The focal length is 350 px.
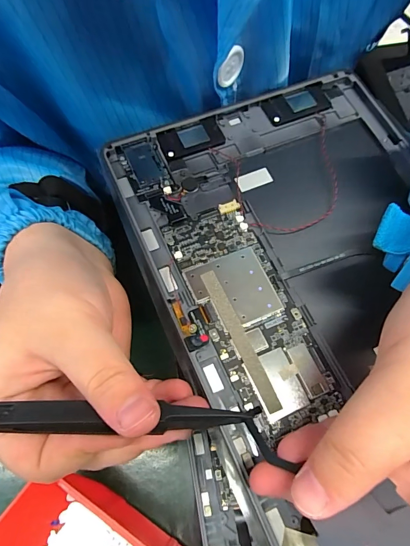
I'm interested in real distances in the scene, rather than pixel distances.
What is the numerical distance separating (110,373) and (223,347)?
0.199ft

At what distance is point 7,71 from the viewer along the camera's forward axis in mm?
216

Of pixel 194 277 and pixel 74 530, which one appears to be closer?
pixel 194 277

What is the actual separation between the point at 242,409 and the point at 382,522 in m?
0.07

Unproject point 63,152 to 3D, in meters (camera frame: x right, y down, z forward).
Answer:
(-0.097, -0.080, 0.257)

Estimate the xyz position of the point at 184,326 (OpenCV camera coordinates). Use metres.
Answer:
(-0.009, 0.026, 0.164)

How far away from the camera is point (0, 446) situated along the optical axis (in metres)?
0.12

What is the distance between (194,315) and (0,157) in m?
0.16

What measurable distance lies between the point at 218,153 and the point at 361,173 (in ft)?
0.28

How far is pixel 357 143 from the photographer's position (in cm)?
22.5

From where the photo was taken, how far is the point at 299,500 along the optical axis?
0.318 ft

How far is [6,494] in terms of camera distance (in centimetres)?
24.4

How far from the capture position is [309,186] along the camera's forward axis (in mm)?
214

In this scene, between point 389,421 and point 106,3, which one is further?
point 106,3

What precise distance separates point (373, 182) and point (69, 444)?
0.21m

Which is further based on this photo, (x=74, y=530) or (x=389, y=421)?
(x=74, y=530)

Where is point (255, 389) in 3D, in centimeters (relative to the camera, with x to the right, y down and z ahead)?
(2.3, 5.4, 15.3)

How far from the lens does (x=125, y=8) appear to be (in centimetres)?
19.9

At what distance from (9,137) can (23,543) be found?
26.3 centimetres

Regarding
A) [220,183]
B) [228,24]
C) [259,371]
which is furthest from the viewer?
[220,183]

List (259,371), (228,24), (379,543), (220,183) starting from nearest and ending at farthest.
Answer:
(379,543)
(259,371)
(228,24)
(220,183)

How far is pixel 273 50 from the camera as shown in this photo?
208 mm

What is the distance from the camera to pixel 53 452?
124mm
